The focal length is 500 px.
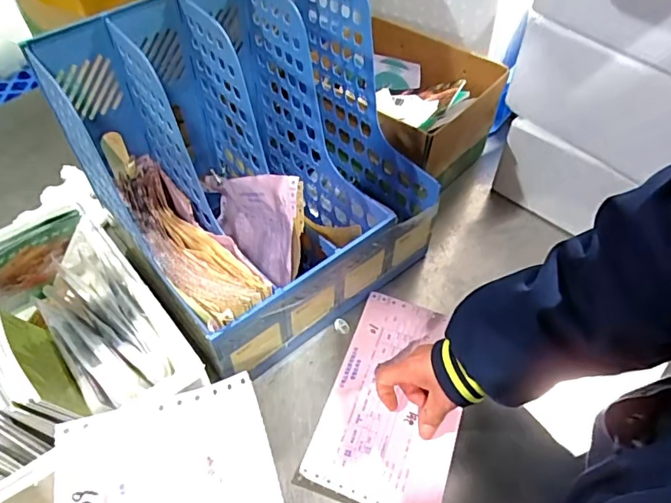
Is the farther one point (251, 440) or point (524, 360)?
point (524, 360)

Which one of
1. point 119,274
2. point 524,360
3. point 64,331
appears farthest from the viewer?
point 119,274

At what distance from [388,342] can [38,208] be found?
20.81 inches

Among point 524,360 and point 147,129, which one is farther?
point 147,129

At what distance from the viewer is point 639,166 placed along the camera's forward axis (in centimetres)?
57.2

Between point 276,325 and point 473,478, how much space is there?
251 mm

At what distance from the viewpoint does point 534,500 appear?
0.484 meters

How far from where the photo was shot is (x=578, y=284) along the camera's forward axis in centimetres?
39.6

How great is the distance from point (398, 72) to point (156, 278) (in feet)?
1.638

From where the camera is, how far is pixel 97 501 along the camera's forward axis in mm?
301

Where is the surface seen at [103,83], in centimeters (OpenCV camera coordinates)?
(-23.6, -17.0, 49.7)

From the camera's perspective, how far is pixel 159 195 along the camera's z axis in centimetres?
53.7

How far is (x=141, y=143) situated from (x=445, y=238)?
416 millimetres

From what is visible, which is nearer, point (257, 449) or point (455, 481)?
point (257, 449)

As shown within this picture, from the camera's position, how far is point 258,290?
18.48 inches

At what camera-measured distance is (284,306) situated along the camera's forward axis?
0.508 meters

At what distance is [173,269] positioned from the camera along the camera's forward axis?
18.79 inches

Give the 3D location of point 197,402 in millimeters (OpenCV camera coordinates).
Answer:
(-97, 106, 342)

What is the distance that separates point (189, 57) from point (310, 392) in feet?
1.295

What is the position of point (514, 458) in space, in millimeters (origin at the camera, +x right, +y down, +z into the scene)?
(182, 212, 514)

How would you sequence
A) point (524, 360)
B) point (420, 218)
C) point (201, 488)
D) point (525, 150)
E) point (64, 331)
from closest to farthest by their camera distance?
point (201, 488) → point (524, 360) → point (64, 331) → point (420, 218) → point (525, 150)

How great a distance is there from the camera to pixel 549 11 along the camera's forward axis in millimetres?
562

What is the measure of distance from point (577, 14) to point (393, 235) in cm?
29.3
